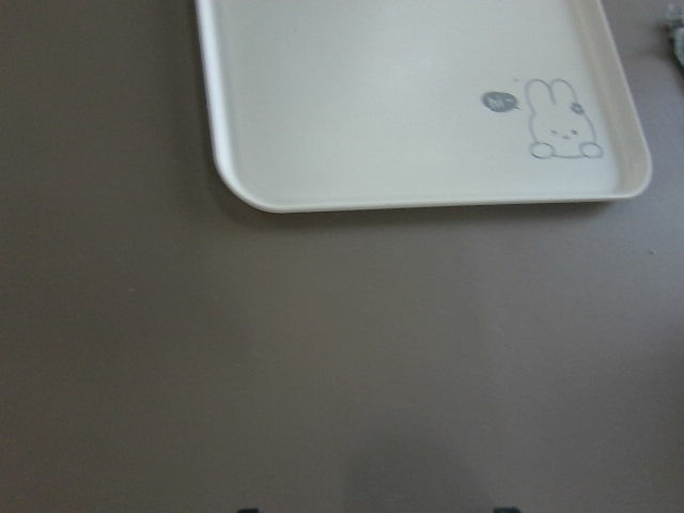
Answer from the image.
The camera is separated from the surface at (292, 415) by 11 inches.
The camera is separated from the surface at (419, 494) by 11 inches.
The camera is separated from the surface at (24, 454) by 10 inches.
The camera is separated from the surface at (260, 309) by 11 inches.
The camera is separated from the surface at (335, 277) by 12 inches.
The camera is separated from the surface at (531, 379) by 12 inches.
